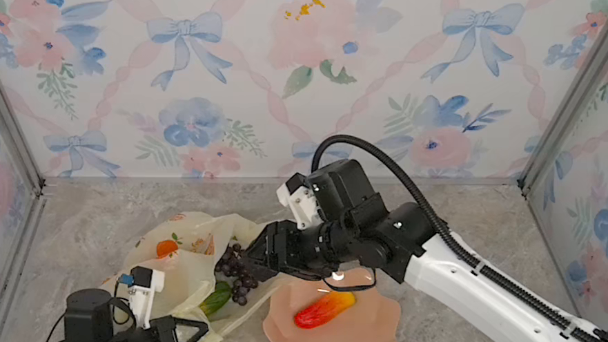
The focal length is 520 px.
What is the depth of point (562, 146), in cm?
116.5
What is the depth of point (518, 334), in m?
0.487
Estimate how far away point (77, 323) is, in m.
0.643
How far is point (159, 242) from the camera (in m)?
1.021
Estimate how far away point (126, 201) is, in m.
1.208
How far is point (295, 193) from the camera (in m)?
0.741
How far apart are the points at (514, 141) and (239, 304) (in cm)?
75.9
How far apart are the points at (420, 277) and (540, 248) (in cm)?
75.0
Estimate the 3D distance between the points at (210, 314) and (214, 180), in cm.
39.8
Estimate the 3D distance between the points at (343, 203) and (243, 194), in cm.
61.9
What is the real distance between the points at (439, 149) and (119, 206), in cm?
76.8
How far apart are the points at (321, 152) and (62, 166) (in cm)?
79.6
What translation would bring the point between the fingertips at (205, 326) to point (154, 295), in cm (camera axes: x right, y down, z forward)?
-7.0, -5.5, -5.3
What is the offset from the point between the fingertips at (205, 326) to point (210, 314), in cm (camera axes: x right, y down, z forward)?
-0.8, 0.9, 18.5
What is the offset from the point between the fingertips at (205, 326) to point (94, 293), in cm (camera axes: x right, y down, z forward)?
-13.7, -6.6, -12.2
